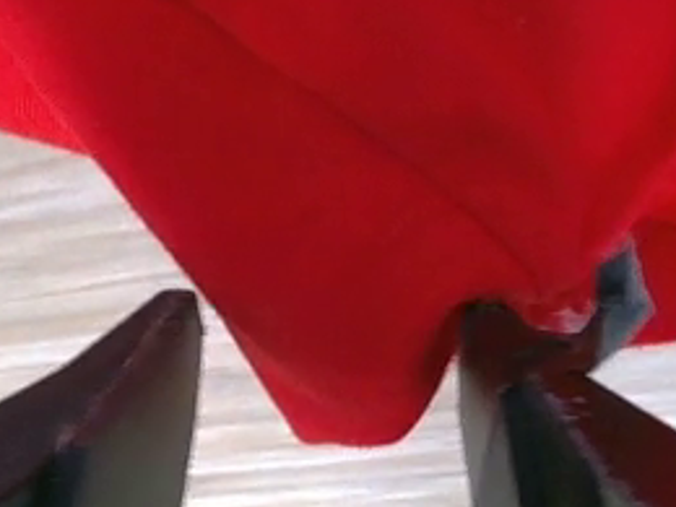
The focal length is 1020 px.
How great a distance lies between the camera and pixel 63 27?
151 mm

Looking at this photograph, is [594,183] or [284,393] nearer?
[594,183]

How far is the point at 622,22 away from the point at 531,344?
51mm

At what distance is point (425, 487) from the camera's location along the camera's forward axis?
21.5 cm

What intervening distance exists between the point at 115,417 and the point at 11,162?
110 mm

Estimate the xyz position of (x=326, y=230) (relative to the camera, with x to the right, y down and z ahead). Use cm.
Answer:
(-0.2, -0.4, 15.4)

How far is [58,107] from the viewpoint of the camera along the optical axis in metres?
0.154

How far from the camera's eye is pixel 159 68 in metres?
0.152

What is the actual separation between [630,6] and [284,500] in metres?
0.133

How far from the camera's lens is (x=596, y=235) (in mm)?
151

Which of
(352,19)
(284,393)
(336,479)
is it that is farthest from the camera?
(336,479)

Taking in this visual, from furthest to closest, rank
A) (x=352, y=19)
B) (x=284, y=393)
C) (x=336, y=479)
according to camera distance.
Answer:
(x=336, y=479) → (x=284, y=393) → (x=352, y=19)

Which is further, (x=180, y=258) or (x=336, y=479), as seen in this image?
(x=336, y=479)

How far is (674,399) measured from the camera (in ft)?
0.624

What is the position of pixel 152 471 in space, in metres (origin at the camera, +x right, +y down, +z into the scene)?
(-0.021, 0.025, 0.117)

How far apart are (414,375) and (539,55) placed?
53 millimetres

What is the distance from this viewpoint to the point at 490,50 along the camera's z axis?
14.7 cm

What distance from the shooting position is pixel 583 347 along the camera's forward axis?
0.153 m

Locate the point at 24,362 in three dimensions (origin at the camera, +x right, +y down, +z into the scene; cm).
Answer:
(-6.7, 2.3, 22.1)

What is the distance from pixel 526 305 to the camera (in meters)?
0.153

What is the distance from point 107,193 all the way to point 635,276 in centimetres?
9.8

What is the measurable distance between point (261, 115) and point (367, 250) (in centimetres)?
2.6
